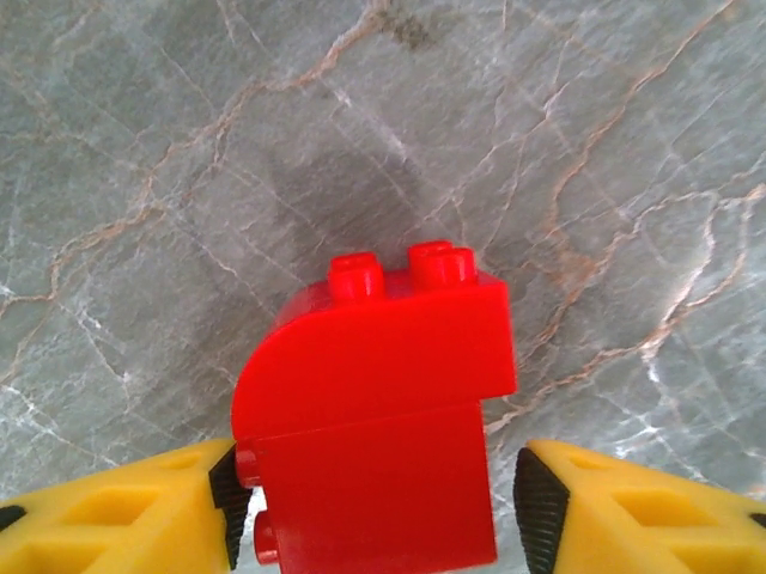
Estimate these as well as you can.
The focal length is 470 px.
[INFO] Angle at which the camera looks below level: 79°
